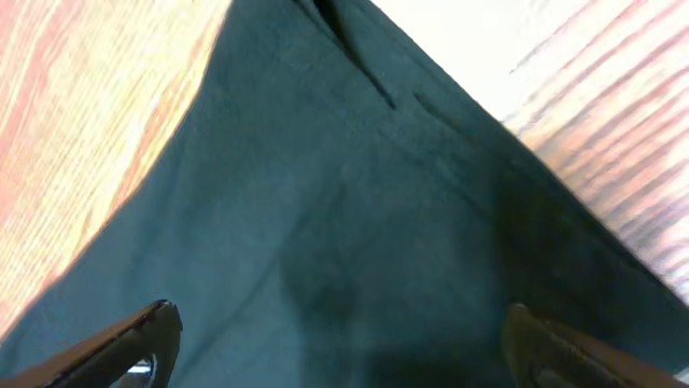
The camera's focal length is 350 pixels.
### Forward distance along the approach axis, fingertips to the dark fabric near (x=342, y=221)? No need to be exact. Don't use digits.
Six centimetres.

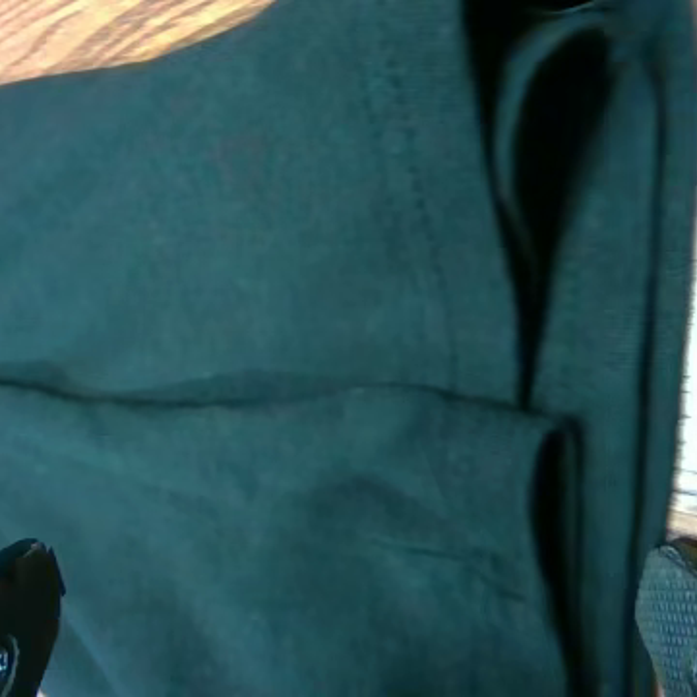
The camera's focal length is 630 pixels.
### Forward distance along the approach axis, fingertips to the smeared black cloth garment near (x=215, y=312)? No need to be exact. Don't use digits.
Seven centimetres.

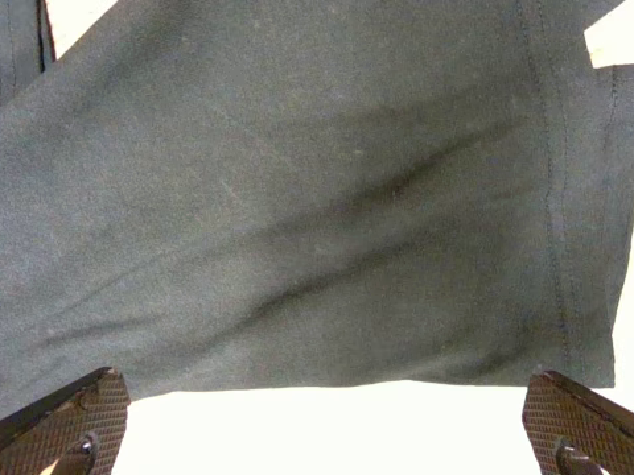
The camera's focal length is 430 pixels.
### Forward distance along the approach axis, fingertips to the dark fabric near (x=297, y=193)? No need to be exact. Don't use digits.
Twelve centimetres.

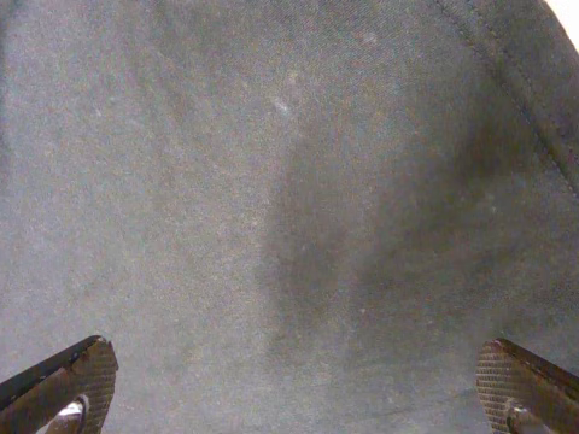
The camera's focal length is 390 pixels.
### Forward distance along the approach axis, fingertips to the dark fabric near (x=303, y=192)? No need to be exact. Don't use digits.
Eight centimetres.

